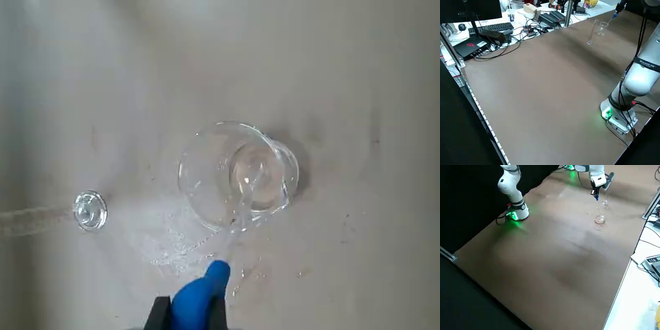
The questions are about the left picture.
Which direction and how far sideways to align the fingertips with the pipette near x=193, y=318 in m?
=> 0.002 right
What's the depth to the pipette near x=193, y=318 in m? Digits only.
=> 0.139
